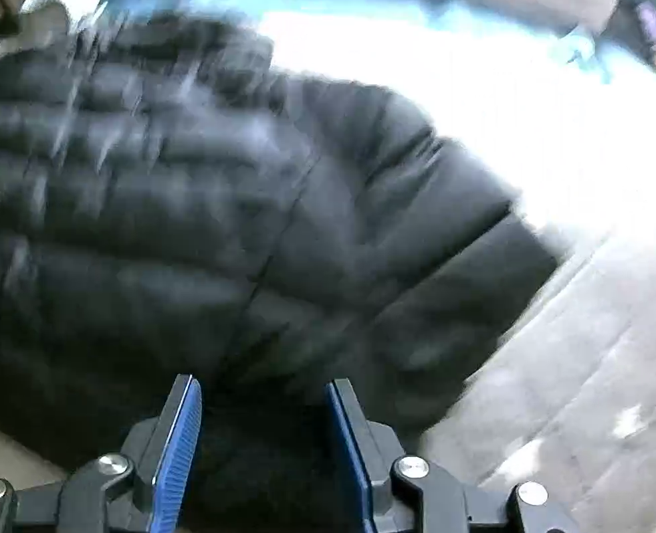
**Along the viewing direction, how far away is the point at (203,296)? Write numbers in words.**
sixteen centimetres

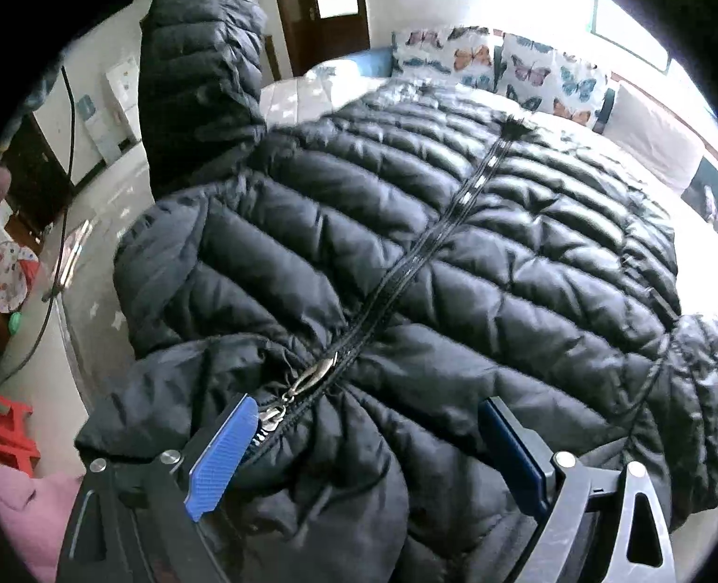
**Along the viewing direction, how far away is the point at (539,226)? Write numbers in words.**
eighteen centimetres

